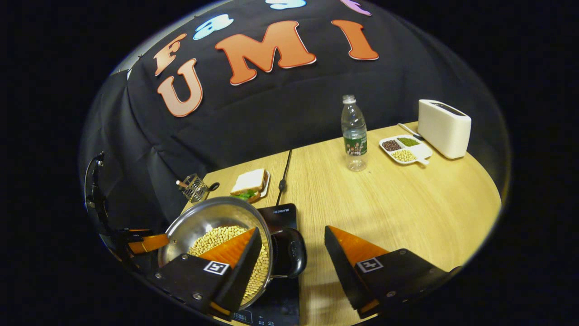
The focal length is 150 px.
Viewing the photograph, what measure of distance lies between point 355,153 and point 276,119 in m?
0.378

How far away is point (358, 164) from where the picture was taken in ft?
1.216

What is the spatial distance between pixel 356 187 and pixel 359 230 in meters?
0.132

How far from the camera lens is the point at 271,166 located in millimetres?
548

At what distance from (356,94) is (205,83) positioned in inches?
25.87

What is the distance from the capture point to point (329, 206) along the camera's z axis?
1.042 ft

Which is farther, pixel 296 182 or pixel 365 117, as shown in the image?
pixel 365 117

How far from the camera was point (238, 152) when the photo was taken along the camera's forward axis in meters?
0.694

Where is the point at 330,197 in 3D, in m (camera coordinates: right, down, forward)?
(0.101, 0.085, 0.340)

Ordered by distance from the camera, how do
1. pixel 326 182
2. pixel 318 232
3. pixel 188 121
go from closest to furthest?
pixel 318 232, pixel 326 182, pixel 188 121

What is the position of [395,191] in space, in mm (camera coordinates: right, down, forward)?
(252, 68, 277)

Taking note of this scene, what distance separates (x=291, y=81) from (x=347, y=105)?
0.316m

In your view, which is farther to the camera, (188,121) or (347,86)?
(188,121)

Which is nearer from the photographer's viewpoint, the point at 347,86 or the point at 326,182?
the point at 326,182

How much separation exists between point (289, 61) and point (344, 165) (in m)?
0.489

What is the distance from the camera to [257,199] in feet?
1.335

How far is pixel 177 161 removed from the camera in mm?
705

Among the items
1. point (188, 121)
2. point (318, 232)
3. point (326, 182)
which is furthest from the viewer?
point (188, 121)

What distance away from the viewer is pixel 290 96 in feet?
1.725

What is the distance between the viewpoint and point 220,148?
677 mm

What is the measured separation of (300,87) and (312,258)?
0.620 meters

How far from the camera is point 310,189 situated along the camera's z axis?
388 mm

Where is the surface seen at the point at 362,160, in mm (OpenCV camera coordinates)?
(197, -19, 362)
